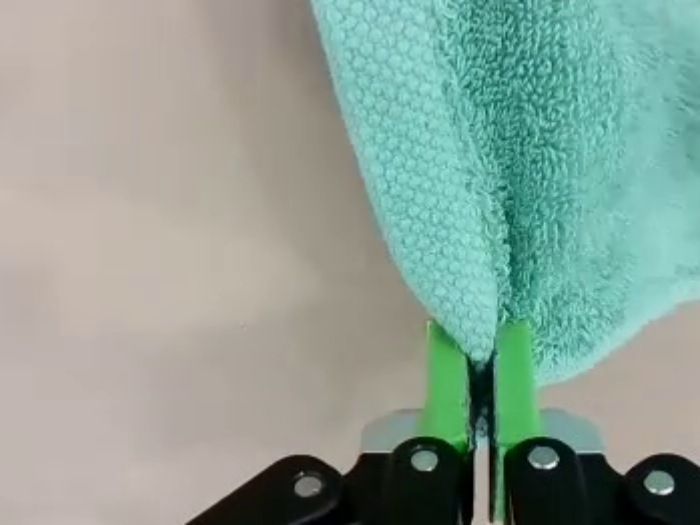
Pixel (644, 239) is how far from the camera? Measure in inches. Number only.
6.1

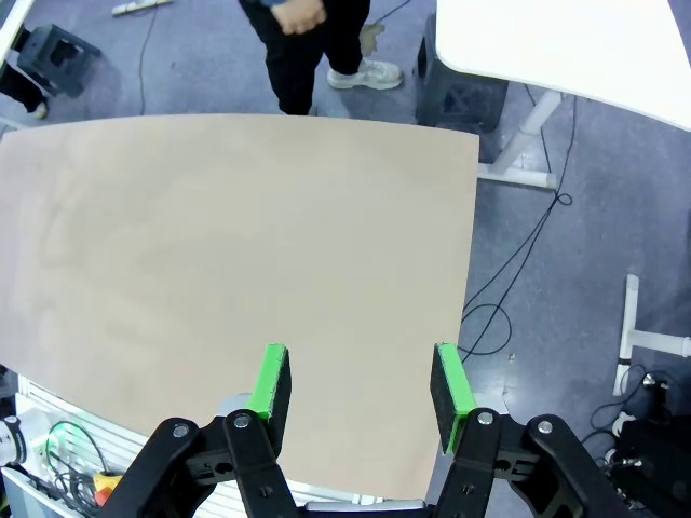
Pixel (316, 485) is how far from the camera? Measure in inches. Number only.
22.5

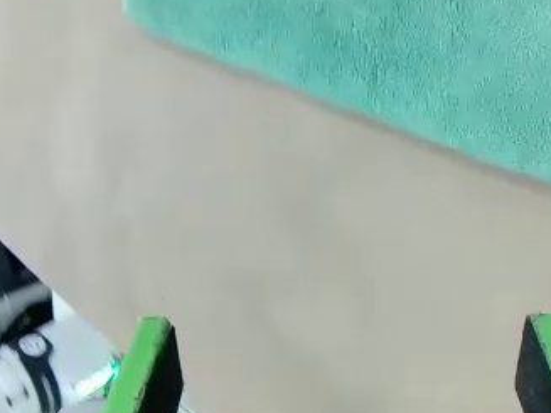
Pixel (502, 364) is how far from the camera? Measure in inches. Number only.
12.9

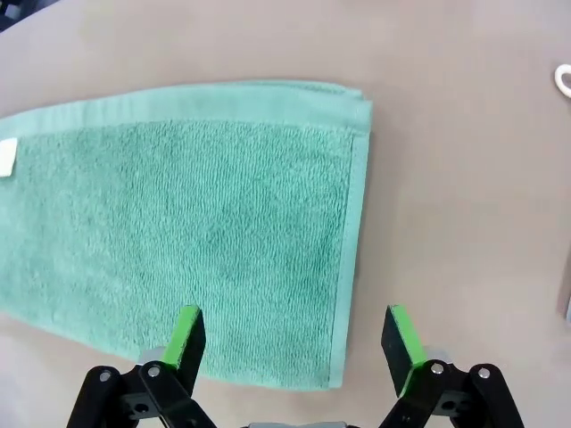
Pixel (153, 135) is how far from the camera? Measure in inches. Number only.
6.8

